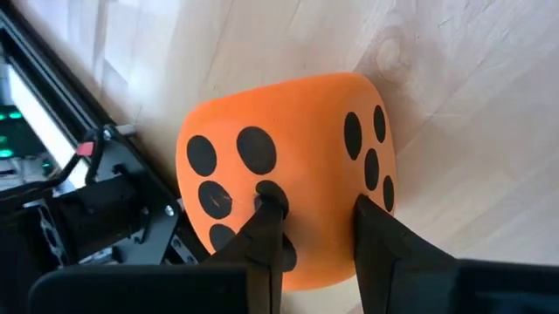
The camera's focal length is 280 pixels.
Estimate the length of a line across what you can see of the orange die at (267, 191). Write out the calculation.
True size ≈ 10.4 cm
Endpoints: (186, 209), (394, 164)
Apparent size = √((394 - 186)² + (209 - 164)²) = 213 px
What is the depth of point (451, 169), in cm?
14.9
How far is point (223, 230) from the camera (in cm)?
11.7
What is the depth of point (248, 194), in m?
0.105
